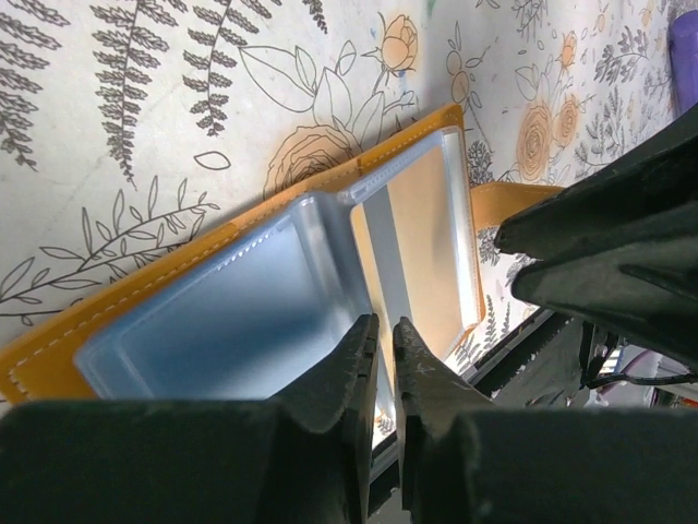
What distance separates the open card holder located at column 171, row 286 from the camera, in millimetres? 114
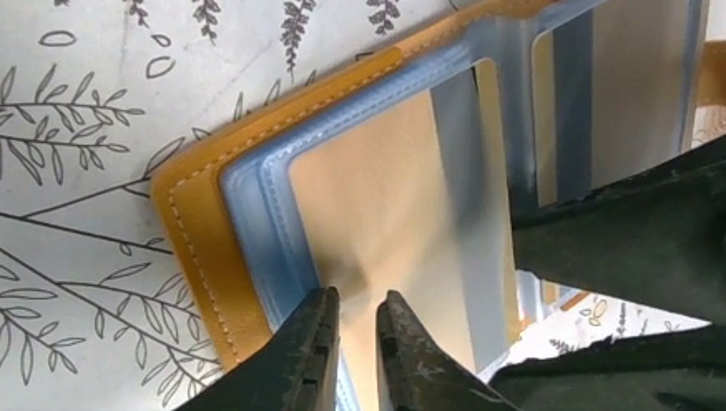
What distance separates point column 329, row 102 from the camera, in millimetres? 139
